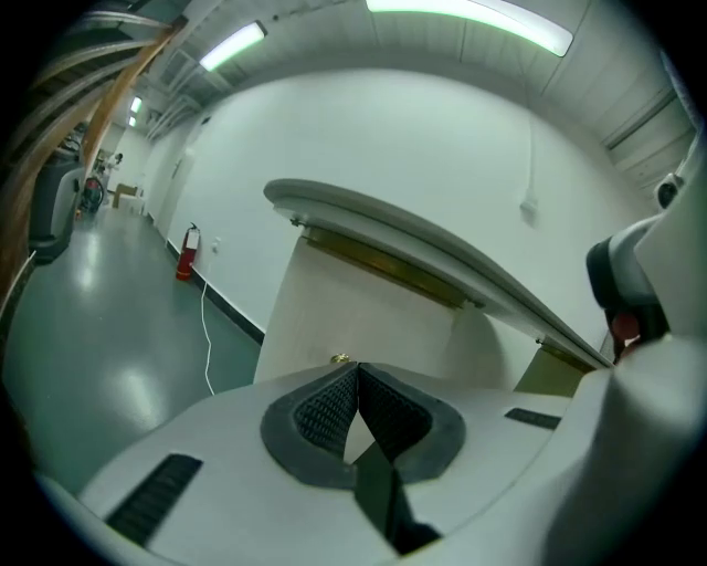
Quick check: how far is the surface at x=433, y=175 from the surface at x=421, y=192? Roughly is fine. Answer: ~12 cm.
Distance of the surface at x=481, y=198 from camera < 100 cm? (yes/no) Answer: Yes.
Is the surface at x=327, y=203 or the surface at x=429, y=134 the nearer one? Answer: The surface at x=327, y=203.
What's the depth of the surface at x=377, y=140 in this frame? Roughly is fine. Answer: ~74 cm.
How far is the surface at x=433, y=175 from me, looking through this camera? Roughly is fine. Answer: ~68 cm.
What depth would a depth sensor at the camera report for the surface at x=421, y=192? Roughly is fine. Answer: ~70 cm.
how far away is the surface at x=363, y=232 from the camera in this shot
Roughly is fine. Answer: ~14 cm.
